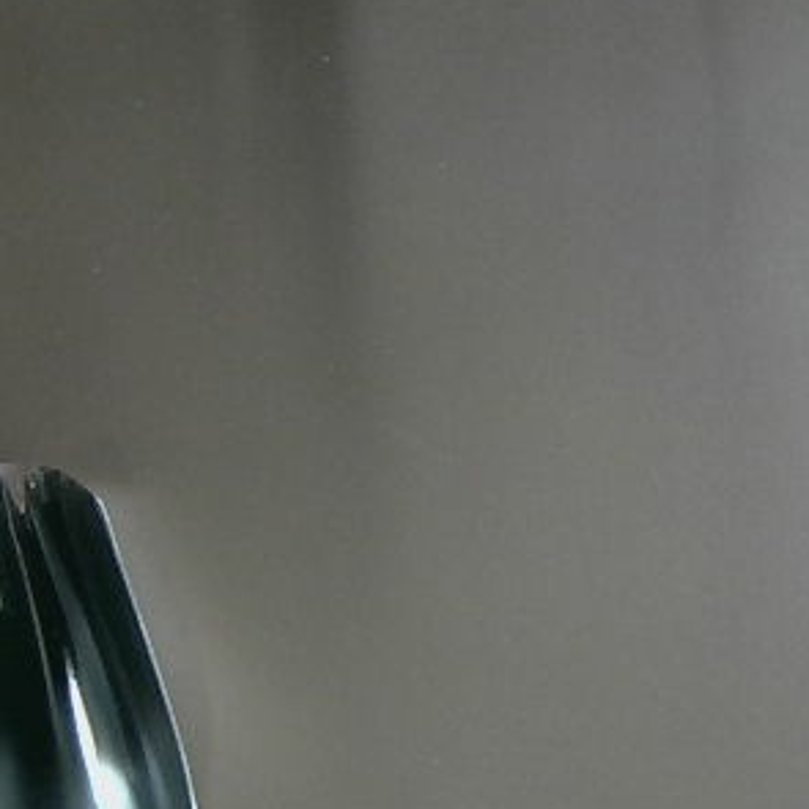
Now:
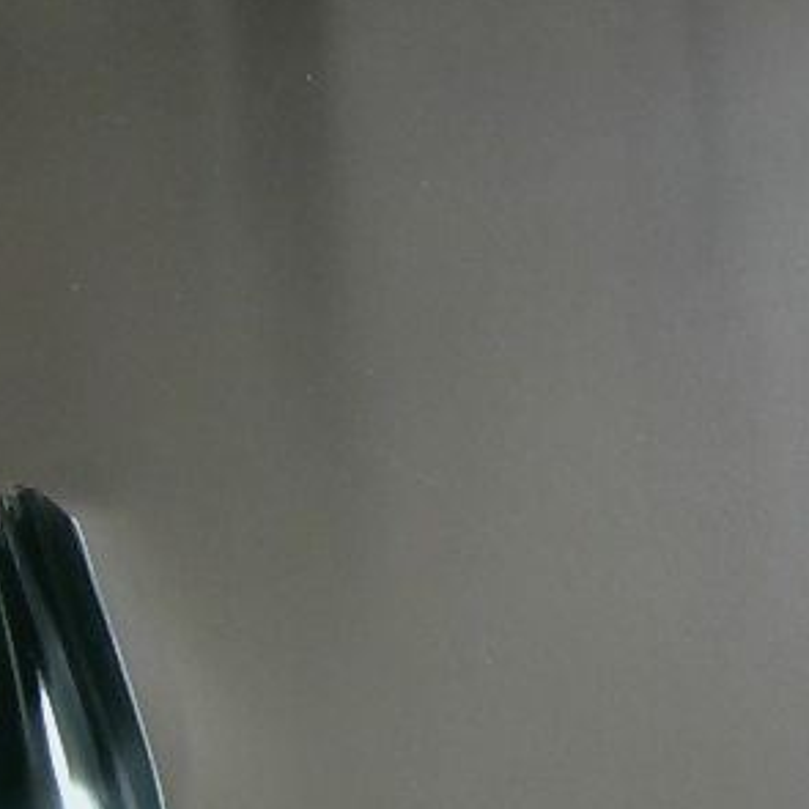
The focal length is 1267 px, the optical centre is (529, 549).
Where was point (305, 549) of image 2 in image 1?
[327, 529]
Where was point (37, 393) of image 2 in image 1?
[60, 375]
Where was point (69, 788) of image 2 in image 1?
[97, 766]
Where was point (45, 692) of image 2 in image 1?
[72, 671]
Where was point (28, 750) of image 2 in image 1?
[56, 728]
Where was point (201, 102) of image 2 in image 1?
[220, 85]
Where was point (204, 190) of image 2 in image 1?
[223, 172]
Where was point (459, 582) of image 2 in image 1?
[479, 561]
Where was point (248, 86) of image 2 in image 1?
[266, 68]
